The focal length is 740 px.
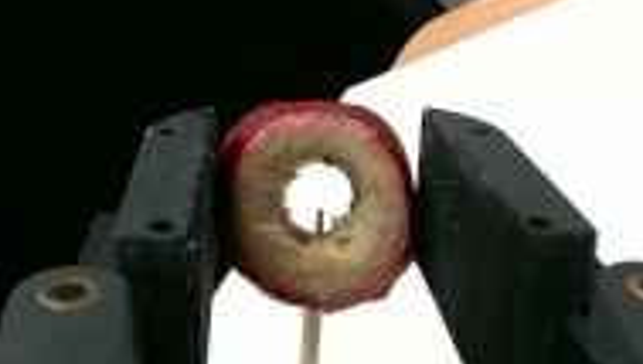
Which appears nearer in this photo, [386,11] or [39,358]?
[39,358]

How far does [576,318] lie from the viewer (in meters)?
0.076

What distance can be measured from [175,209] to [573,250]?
40 millimetres

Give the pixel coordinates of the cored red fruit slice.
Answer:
[318,205]

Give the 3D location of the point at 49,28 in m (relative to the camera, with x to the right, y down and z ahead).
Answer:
(-0.485, -0.272, 1.262)

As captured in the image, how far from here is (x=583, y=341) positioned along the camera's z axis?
7.2 cm

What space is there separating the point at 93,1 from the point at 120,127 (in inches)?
9.41

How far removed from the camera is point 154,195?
0.081m

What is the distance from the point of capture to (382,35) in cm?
156.9

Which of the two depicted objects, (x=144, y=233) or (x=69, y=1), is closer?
(x=144, y=233)

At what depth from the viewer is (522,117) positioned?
1.252 ft

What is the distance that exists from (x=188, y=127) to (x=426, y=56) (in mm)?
474

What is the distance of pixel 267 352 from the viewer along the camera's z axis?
0.418 metres

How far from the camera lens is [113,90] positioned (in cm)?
132.9

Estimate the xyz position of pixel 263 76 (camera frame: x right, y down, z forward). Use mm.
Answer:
(-122, -219, 1514)

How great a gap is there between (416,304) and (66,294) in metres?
0.283

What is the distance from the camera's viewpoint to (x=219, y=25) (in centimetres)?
146.4

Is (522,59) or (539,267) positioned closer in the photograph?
(539,267)
